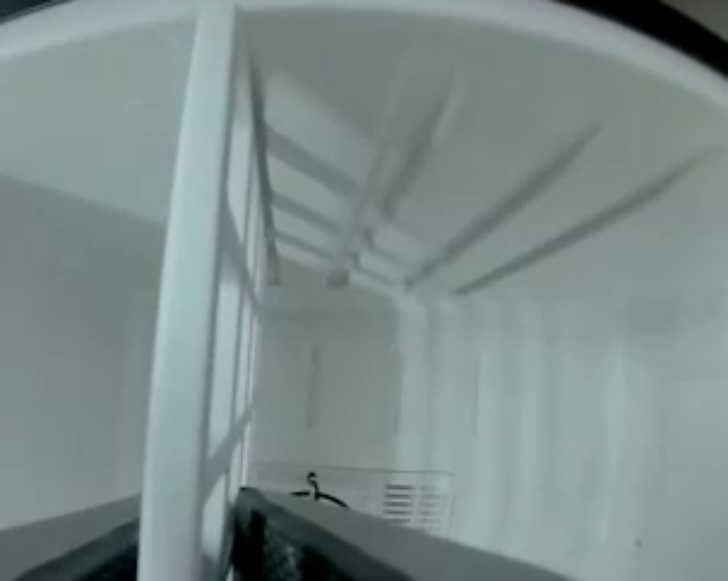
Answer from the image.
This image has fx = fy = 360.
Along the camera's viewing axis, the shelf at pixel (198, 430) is two inches out.
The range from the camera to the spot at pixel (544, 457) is eleven inches.
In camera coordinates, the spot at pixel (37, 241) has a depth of four inches.
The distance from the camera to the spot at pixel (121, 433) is seven inches.
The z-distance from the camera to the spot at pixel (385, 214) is six inches.
